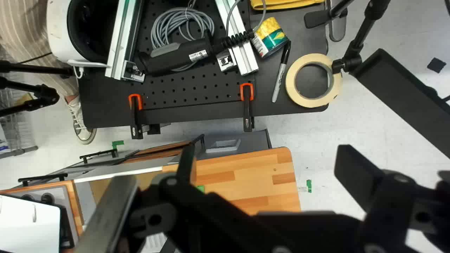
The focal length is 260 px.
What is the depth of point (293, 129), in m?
1.307
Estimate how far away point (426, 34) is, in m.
1.142
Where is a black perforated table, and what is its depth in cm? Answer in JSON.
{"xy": [197, 88], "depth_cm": 58.5}
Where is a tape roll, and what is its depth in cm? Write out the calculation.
Location: (293, 80)
Edge pixels: (292, 100), (332, 62)
Size in the image = √((332 − 292)² + (100 − 62)²) = 55 px
True size ≈ 10.8 cm
Depth = focal length × true size ÷ size in the image = 260 × 10.8 ÷ 55 = 51.1 cm
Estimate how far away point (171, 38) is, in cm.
58.6
